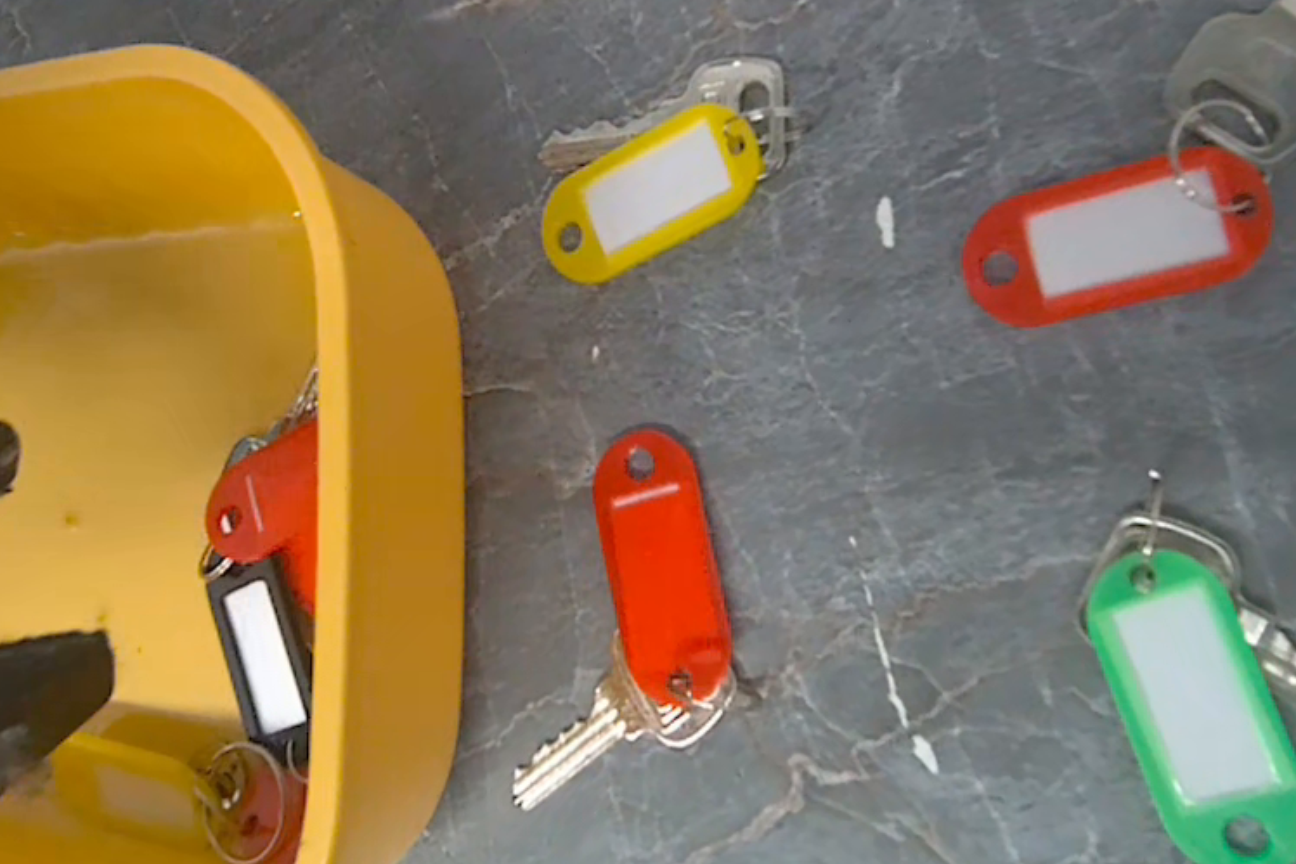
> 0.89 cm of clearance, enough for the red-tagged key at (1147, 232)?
no
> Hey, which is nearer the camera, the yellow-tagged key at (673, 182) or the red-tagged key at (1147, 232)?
Going with the red-tagged key.
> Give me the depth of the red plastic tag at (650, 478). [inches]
The depth is 9.1 in.
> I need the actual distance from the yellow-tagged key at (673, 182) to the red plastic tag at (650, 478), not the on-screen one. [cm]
5.5 cm or so.
